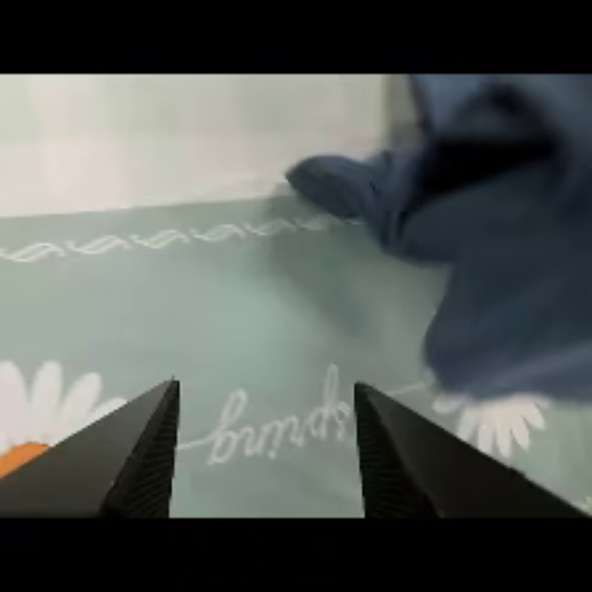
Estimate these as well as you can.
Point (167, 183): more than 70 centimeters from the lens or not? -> no
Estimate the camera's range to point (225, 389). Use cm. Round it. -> 37 centimeters.
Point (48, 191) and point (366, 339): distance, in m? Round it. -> Straight line: 0.21 meters.
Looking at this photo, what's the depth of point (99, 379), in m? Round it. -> It's 0.34 meters away.
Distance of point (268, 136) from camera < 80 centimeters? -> yes
